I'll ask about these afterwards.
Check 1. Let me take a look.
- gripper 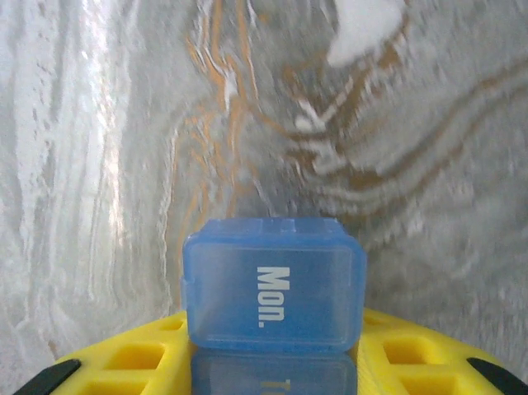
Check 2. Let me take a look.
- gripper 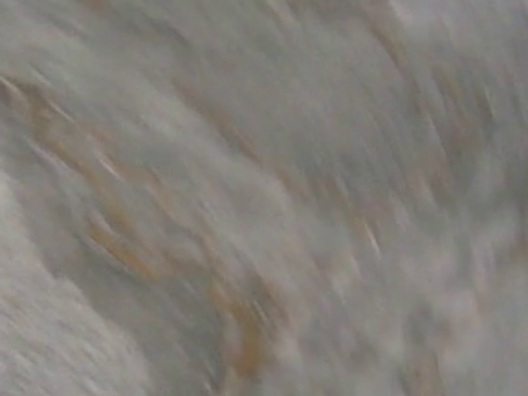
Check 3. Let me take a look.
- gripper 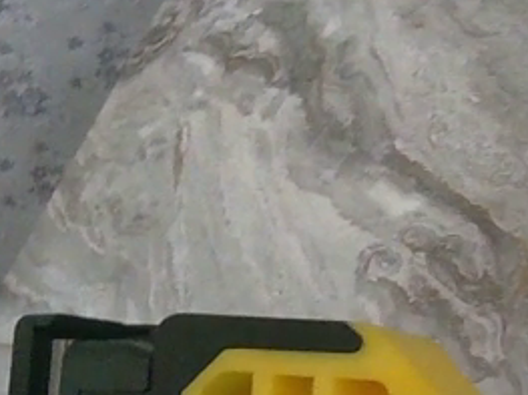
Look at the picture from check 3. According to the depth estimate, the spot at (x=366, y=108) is 46.1 cm from the camera.
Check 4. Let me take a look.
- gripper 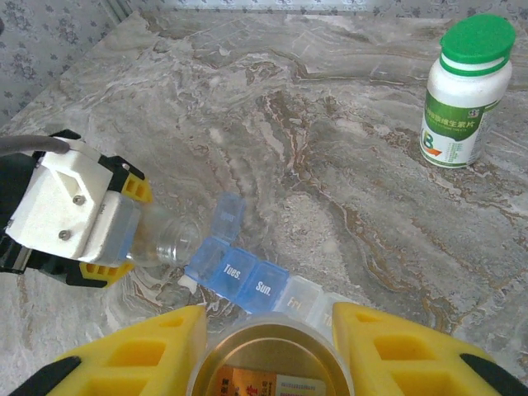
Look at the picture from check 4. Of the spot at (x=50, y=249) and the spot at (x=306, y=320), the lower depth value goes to the spot at (x=50, y=249).
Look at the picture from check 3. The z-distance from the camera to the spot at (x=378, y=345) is 13.9 cm.
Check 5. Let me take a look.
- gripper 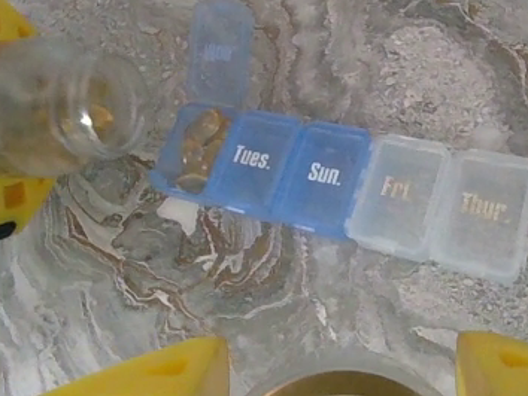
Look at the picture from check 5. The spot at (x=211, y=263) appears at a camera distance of 23.8 cm.
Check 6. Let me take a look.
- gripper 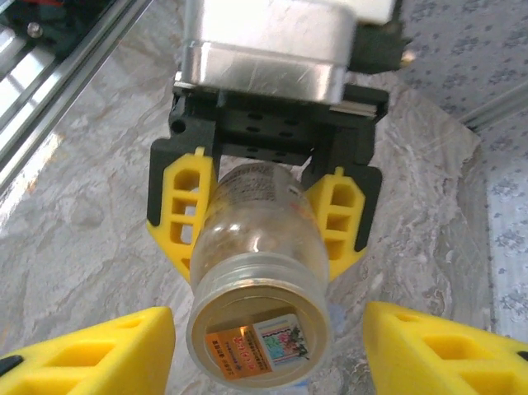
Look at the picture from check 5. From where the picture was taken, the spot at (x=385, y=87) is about 23.4 cm away.
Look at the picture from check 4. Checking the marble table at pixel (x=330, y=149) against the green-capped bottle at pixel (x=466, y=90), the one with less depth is the green-capped bottle.
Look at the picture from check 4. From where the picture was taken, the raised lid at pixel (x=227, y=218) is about 30.9 cm away.
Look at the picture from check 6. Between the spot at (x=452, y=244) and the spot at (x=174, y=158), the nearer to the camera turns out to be the spot at (x=174, y=158).
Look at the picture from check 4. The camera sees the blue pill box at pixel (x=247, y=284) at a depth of 25.0 cm.
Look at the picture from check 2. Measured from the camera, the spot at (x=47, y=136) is 23.0 cm away.
